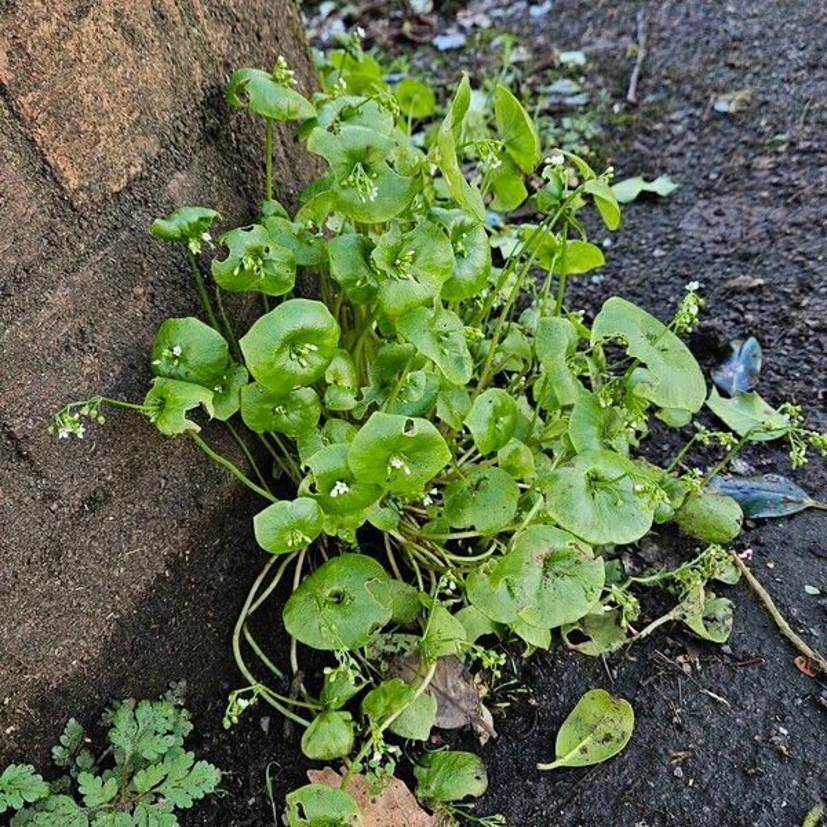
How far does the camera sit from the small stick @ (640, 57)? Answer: 82.9 cm from the camera.
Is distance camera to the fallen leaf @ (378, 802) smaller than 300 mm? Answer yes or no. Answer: no
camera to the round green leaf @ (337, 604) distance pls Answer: Maybe 47.0 cm.
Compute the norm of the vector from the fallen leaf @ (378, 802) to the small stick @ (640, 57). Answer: Roughly 52.7 cm.
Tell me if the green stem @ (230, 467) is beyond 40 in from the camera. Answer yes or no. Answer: no
